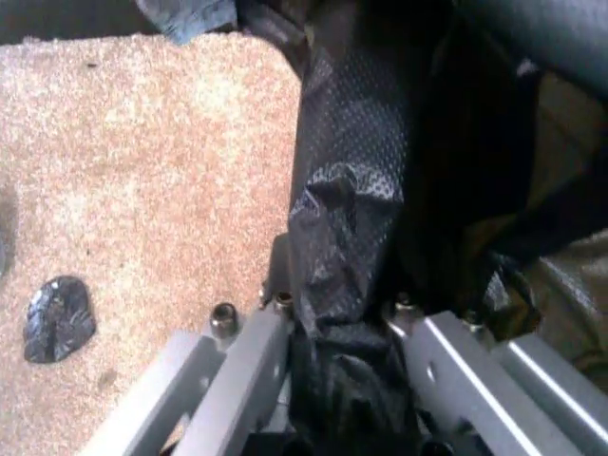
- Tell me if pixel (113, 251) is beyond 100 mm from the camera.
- yes
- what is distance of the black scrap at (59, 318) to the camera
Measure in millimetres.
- Depth: 292 mm.
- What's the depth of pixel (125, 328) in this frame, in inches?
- Its depth is about 11.5 in.
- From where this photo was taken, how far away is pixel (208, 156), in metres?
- Somewhere near 0.323 m.
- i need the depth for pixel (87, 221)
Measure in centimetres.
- I'd say 30.8 cm.
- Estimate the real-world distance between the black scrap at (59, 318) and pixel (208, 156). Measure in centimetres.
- Best guess: 18.4 cm.
